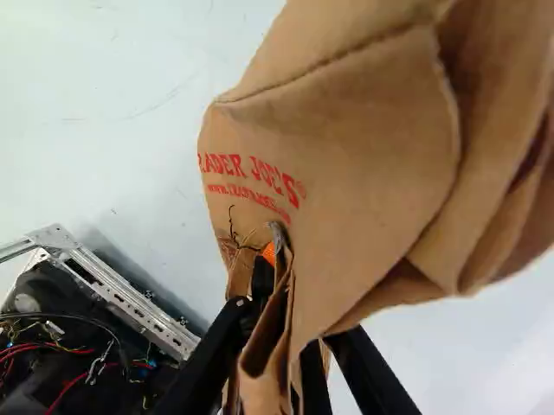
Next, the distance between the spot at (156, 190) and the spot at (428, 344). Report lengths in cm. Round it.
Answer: 76 cm
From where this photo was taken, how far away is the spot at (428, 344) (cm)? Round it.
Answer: 54 cm
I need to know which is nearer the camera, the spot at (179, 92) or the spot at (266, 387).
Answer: the spot at (266, 387)
